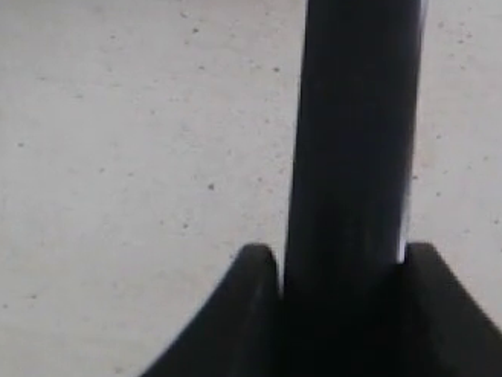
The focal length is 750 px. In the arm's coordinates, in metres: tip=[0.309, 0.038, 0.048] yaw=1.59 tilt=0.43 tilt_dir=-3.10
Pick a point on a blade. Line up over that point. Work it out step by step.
Blade: pixel (354, 69)
Spot straight below the gripper: (331, 248)
Offset right in the picture: about 0.003 m
Offset up in the picture: about 0.035 m
Picture right, in the arm's axes = (cos(yaw), sin(yaw)) = (cos(1.59), sin(1.59)) = (-0.019, 1.000)
Picture up, in the arm's axes = (-sin(yaw), cos(yaw)) = (-1.000, -0.019)
Move = offset right * picture right + offset up * picture up = 0.003 * (-0.019, 1.000) + 0.035 * (-1.000, -0.019) = (-0.035, 0.002) m
New position = tip + move = (0.309, 0.038) + (-0.035, 0.002) = (0.274, 0.040) m
Distance to move = sqrt((-0.035)^2 + 0.002^2) = 0.035 m
Lined up before the move (within 0.02 m)? 0.035 >= 0.02, so no
